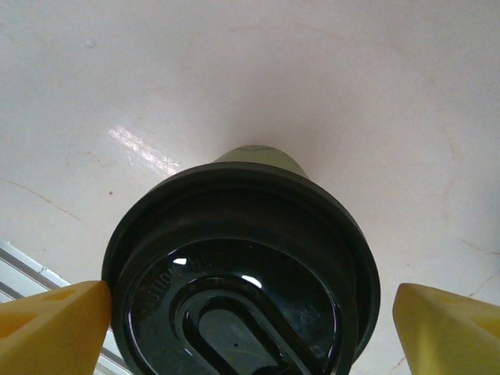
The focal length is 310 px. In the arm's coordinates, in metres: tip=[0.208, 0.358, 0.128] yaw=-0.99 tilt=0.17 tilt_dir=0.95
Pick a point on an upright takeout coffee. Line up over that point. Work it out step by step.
Upright takeout coffee: at (242, 266)
Going straight down, the gripper lands at: (252, 297)
Offset right in the image ≈ -0.002 m
Offset up in the image ≈ 0.018 m
Image right, in the arm's axes = (cos(yaw), sin(yaw)) = (cos(-0.99), sin(-0.99)) = (0.549, -0.836)
Image up, in the arm's axes = (-sin(yaw), cos(yaw)) = (0.836, 0.549)
Move = offset right × image right + offset up × image up = -0.002 × (0.549, -0.836) + 0.018 × (0.836, 0.549) = (0.014, 0.012) m
Goal = tip + move = (0.208, 0.358) + (0.014, 0.012) = (0.222, 0.370) m
Distance to move = √(0.014² + 0.012²) = 0.018 m
Already lined up (within 0.02 m)? 0.018 < 0.02, so yes
